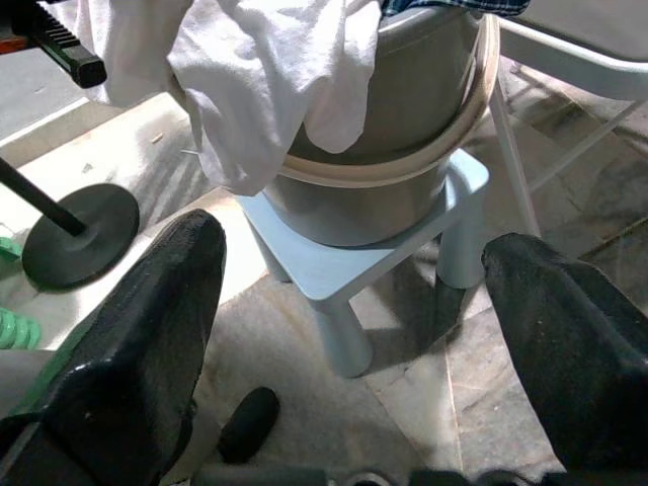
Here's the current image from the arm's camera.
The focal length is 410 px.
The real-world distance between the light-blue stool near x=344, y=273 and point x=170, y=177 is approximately 74.2 cm.
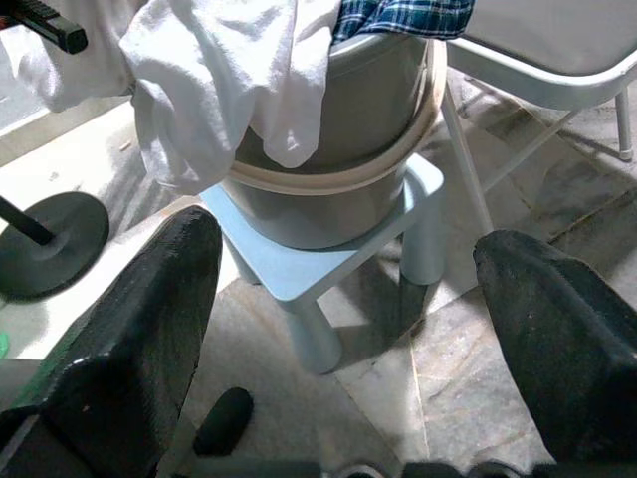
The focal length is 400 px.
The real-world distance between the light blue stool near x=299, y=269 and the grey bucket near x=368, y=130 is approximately 24.9 cm.
